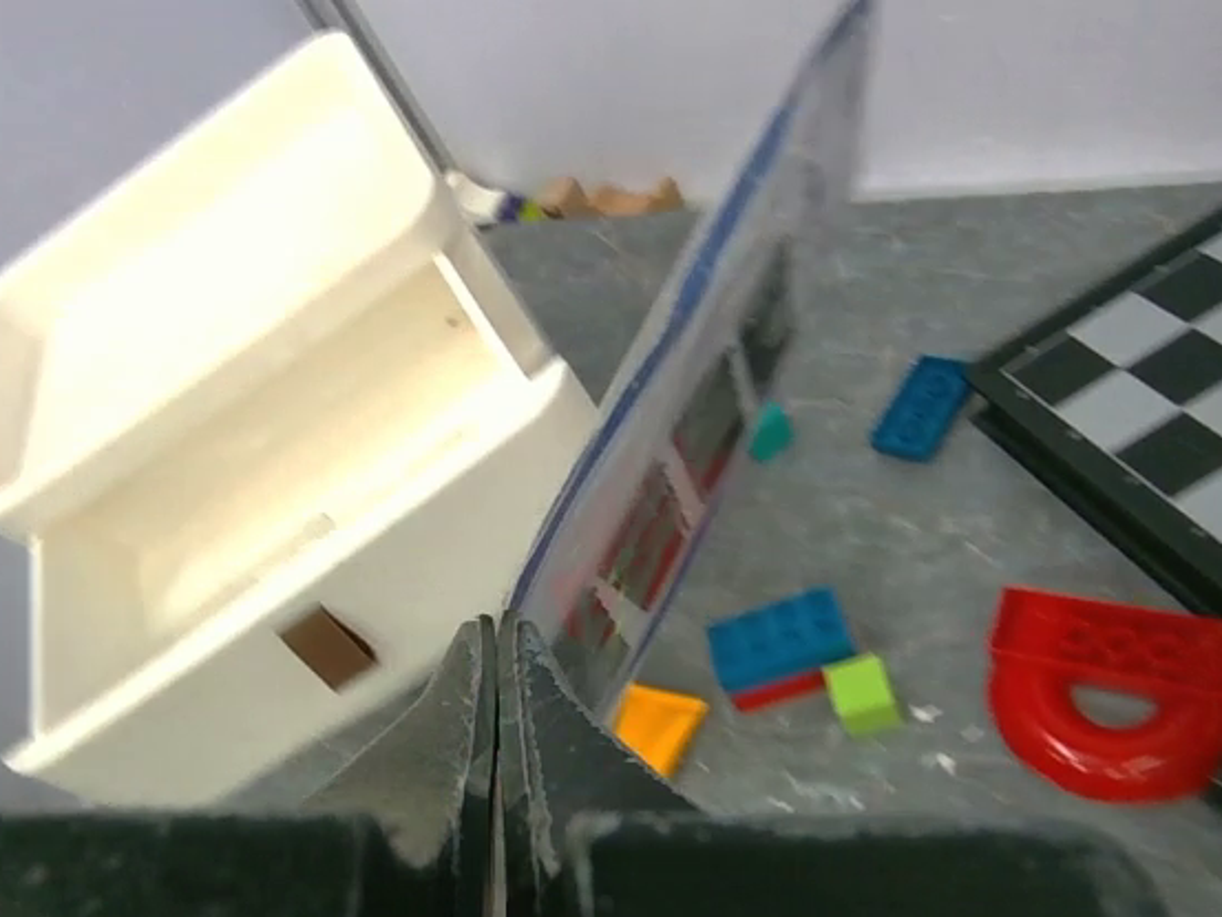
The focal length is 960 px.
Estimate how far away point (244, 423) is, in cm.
46.1
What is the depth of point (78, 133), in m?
0.665
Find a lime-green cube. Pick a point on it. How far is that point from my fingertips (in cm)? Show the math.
Where the fingertips would meet: at (499, 641), depth ≈ 15.0 cm
Lime-green cube: at (856, 679), depth ≈ 43.2 cm
Ahead = object depth - fingertip depth = 43.2 - 15.0 = 28.2 cm
Right of the fingertips ≈ 15.8 cm
Down from the fingertips ≈ 4.9 cm
Straight-line distance = sqrt(ahead^2 + right^2 + down^2) = sqrt(28.2^2 + 15.8^2 + 4.9^2) = 32.7 cm
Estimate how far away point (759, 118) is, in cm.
67.8
